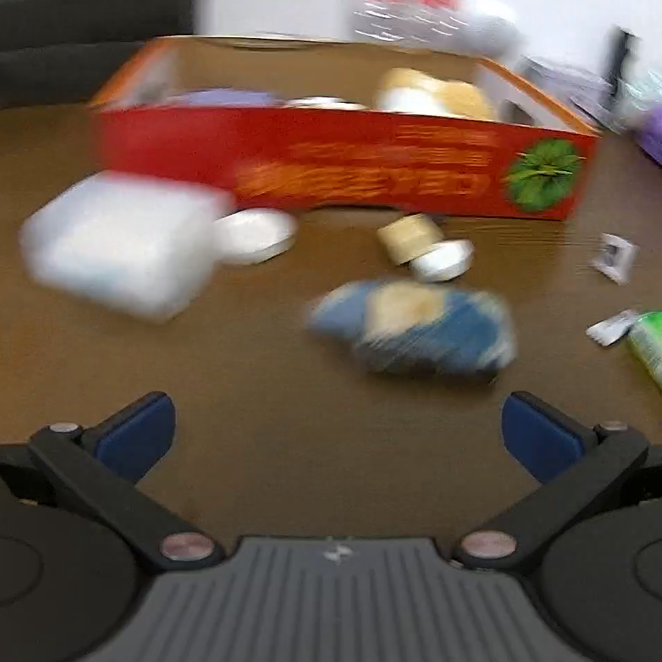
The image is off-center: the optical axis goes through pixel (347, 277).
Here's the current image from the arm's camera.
Q: xyz of the blue packet relative to the camera, in mm, axes x forward, y left, z up.
A: (227, -31, -27)
